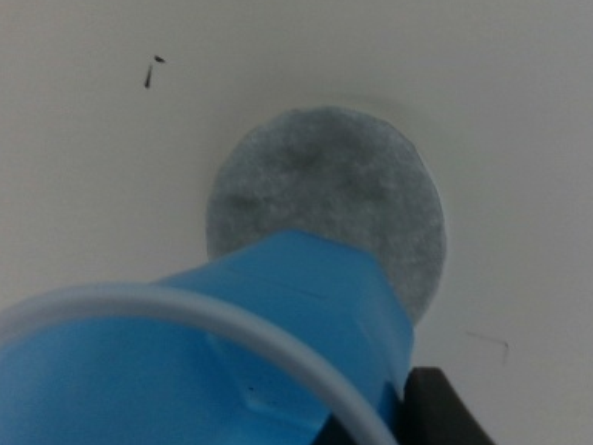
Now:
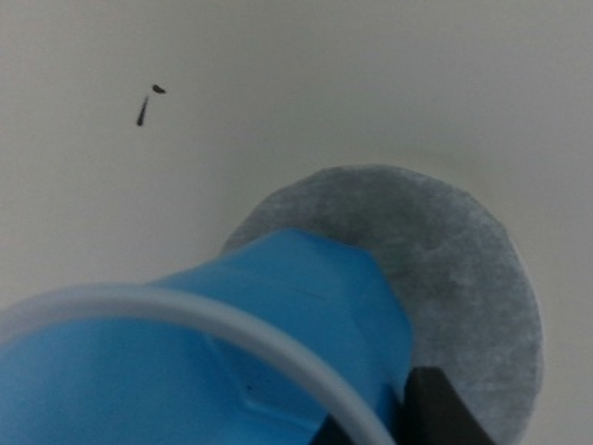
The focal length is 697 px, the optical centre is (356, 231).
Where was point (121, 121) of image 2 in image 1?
[131, 85]
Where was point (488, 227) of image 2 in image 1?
[403, 145]
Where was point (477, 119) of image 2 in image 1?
[393, 70]
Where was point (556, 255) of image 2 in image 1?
[450, 161]
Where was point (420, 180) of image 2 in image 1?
[355, 114]
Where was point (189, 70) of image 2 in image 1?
[182, 44]
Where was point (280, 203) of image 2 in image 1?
[255, 138]
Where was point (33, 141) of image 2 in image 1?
[63, 103]
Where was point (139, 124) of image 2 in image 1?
[146, 86]
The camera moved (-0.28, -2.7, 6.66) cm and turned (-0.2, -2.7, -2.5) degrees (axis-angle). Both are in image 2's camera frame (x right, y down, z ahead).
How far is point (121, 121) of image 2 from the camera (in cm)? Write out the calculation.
Same point in image 1: (131, 85)
Lens distortion: small
Corrected for the turn = (131, 85) rotated by (0.2, 2.7, 2.5) degrees = (173, 76)
Parallax in x = 173 − 121 = 52 px
Pixels from centre = 173 − 356 = -183 px
Depth = (focal length × move right − pixels from centre × move ahead) ÷ parallax = (697 × (-0.28) − (-183) × 6.66) ÷ 52 = (-195.16 − (-1218.78)) ÷ 52 = 1023.62 ÷ 52 = 19.7 cm
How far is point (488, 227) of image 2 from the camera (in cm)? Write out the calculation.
Same point in image 1: (403, 145)
Lens distortion: small
Corrected for the turn = (403, 145) rotated by (0.2, 2.7, 2.5) degrees = (440, 145)
Parallax in y = 145 − 227 = -82 px
Pixels from centre = 145 − 231 = -86 px
Depth = (focal length × move down − pixels from centre × move ahead) ÷ parallax = (697 × (-2.7) − (-86) × 6.66) ÷ (-82) = (-1881.9 − (-572.76)) ÷ (-82) = -1309.14 ÷ (-82) = 16.0 cm
